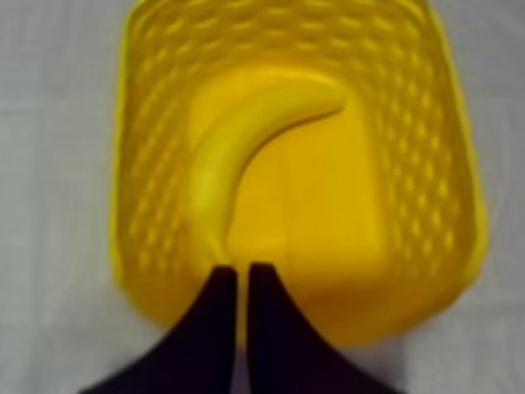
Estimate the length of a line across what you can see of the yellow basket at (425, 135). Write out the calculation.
Actual size ≈ 17.7 cm
Edge pixels: (113, 142), (475, 159)
Size in pixels = √((475 - 113)² + (159 - 142)²) = 362 px
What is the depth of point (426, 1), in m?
0.278
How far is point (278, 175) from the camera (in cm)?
34.4
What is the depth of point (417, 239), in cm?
29.4
